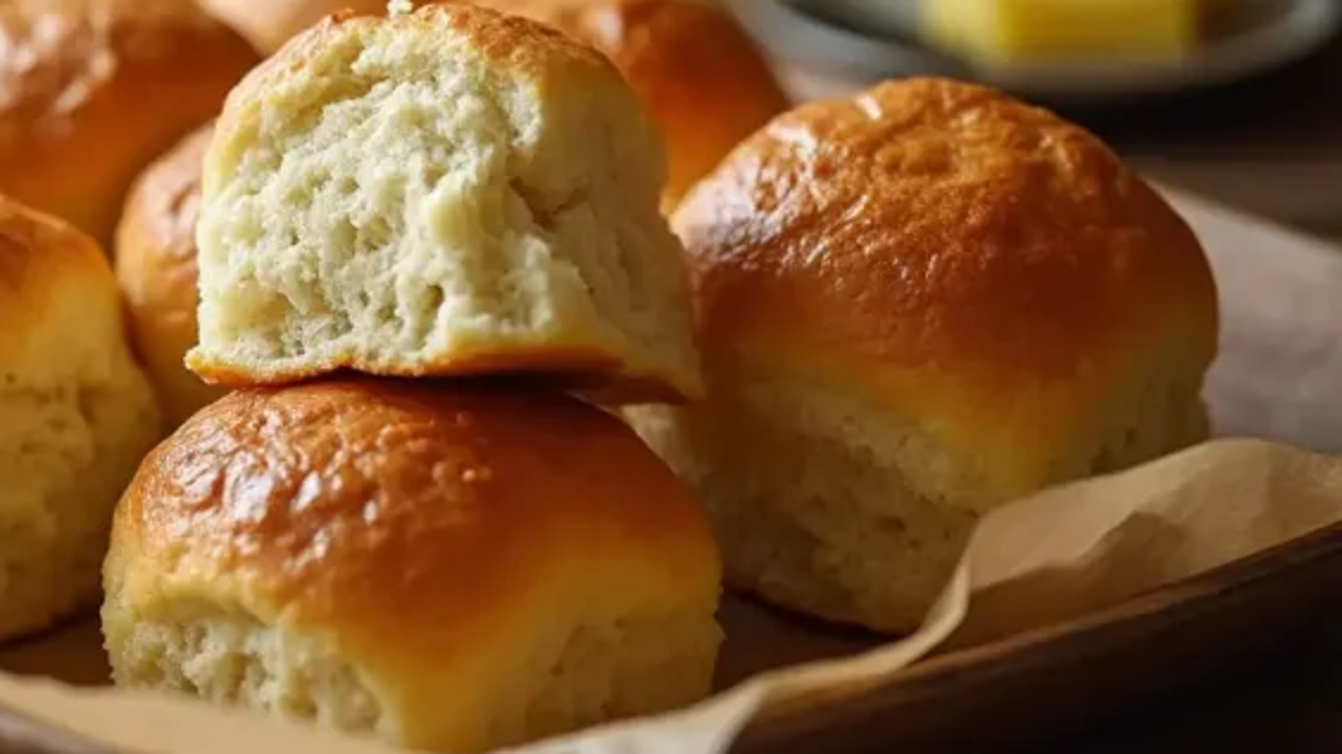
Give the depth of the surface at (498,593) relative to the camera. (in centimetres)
~50.4 centimetres

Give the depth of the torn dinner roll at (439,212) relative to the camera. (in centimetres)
~53.2 centimetres

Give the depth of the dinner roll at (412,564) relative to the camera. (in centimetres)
~50.4 centimetres

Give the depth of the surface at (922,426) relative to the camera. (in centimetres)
~54.4 centimetres

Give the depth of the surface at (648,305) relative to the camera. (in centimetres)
~54.4 centimetres

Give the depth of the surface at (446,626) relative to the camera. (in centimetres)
~50.1 centimetres

